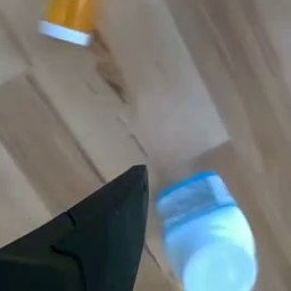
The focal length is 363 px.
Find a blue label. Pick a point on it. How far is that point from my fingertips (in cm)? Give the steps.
Where the fingertips would meet: at (233, 179), depth: about 10.9 cm
Blue label: at (208, 239), depth: about 18.0 cm
Ahead = object depth - fingertip depth = 18.0 - 10.9 = 7.1 cm
Right of the fingertips: about -0.5 cm
Down from the fingertips: about 4.2 cm
Distance = sqrt(ahead^2 + right^2 + down^2) = sqrt(7.1^2 + (-0.5)^2 + 4.2^2) = 8.3 cm
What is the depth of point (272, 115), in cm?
26.2
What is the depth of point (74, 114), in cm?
23.6
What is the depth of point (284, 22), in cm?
24.8
